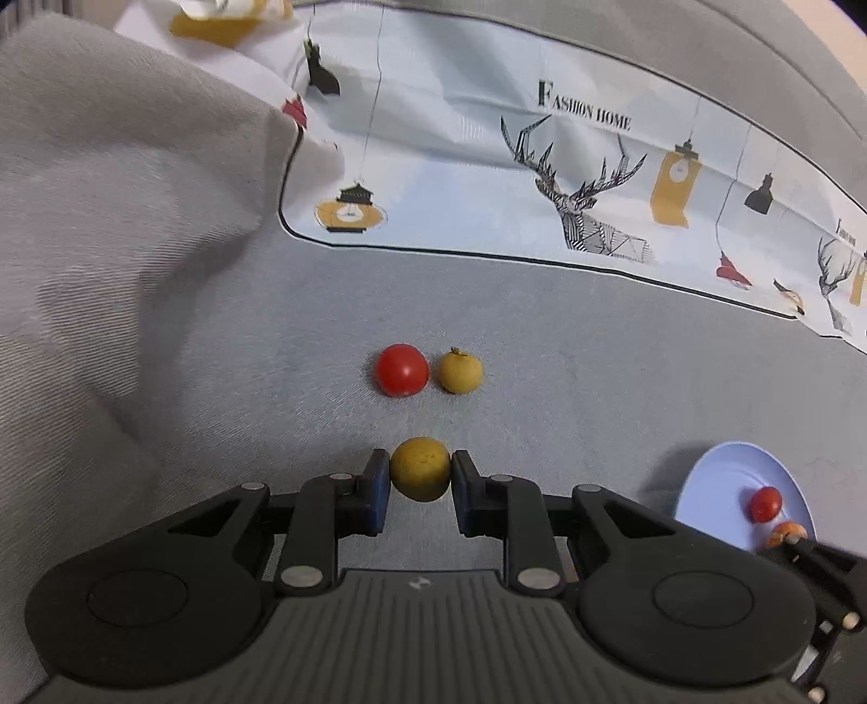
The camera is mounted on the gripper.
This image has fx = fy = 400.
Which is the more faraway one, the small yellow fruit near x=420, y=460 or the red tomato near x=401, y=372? The red tomato
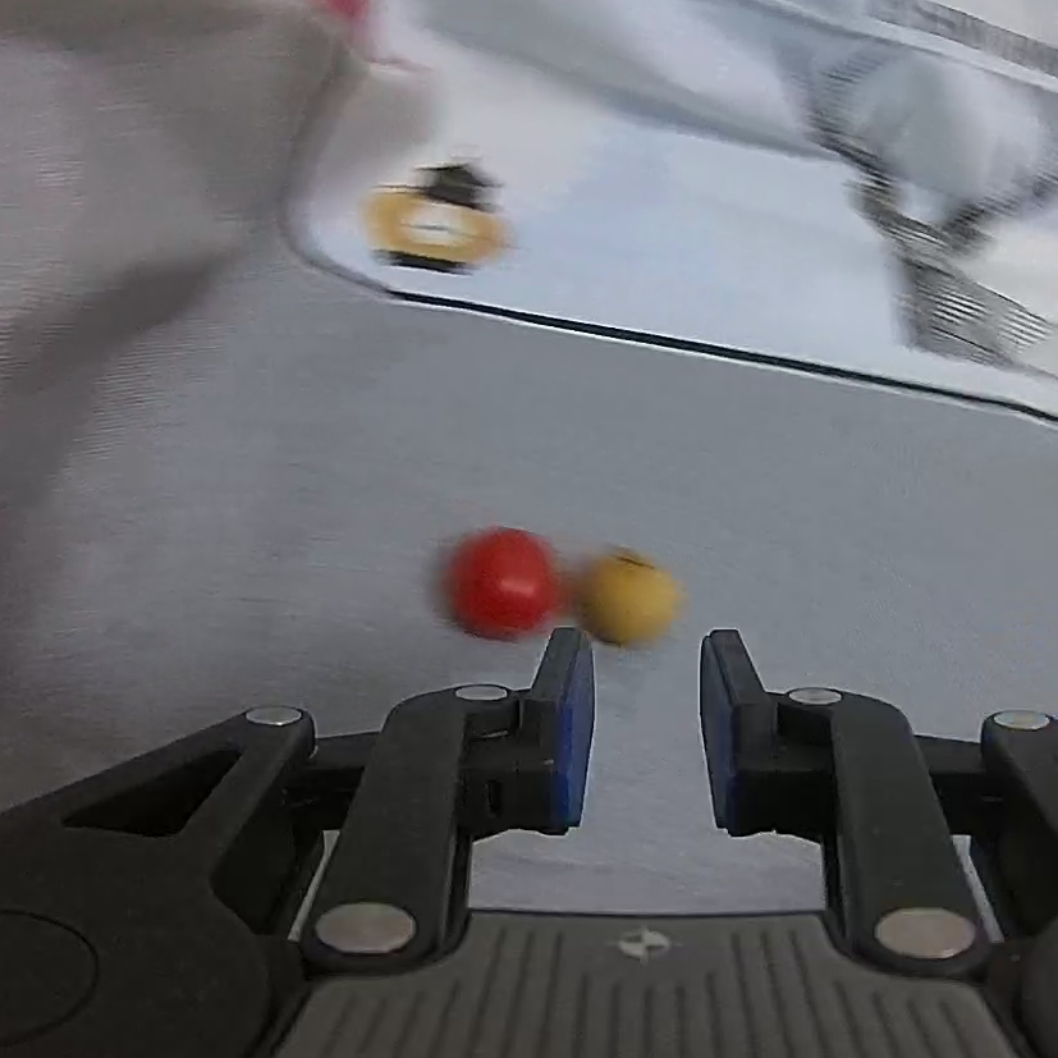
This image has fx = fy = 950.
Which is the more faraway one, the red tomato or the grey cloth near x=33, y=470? The red tomato
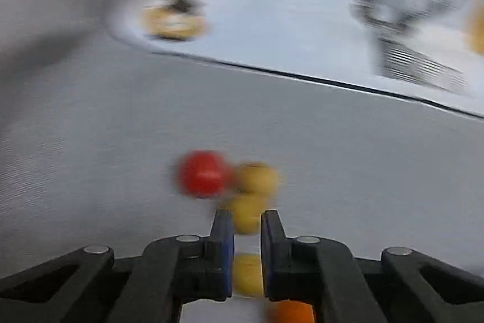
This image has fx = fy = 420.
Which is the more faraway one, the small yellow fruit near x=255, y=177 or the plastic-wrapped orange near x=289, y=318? The small yellow fruit
